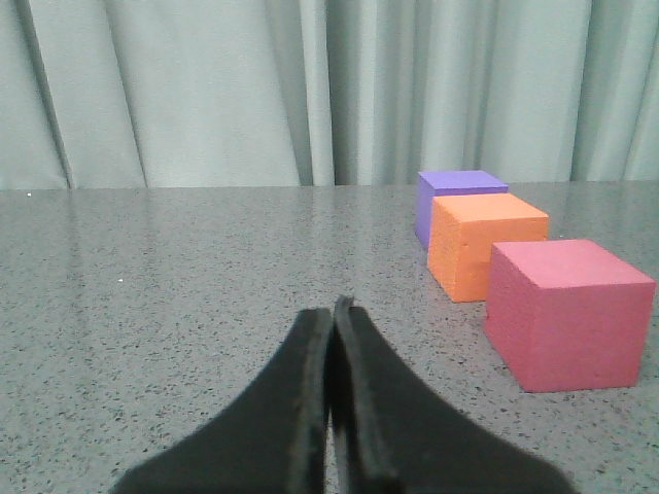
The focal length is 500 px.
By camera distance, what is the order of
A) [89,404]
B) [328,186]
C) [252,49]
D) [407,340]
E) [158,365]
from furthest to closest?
[328,186] → [252,49] → [407,340] → [158,365] → [89,404]

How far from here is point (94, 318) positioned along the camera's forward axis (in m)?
0.33

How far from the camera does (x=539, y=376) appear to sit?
254mm

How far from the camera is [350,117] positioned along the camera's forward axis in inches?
25.83

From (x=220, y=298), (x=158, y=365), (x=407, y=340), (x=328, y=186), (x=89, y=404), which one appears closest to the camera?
(x=89, y=404)

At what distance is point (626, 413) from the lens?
24.3 cm

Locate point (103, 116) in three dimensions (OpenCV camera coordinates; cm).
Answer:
(-27.3, -12.9, 61.3)

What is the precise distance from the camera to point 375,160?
26.01 inches

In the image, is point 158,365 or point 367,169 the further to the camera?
point 367,169

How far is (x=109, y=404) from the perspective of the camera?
25.3 cm

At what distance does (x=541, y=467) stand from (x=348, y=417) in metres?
0.03

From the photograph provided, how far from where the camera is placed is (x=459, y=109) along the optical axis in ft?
2.11

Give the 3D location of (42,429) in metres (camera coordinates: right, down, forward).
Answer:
(-0.134, 0.096, 0.237)

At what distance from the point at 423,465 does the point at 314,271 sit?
34.2cm

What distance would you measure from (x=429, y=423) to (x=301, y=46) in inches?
24.02

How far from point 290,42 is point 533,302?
482mm

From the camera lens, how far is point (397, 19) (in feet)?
2.06

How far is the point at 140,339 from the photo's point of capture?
0.31 m

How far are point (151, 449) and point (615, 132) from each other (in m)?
0.64

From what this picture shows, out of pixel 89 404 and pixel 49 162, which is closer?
pixel 89 404

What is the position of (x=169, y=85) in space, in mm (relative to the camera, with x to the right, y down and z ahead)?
(-196, -168, 618)

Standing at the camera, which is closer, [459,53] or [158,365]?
[158,365]

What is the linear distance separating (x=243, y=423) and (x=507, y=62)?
65.3 cm
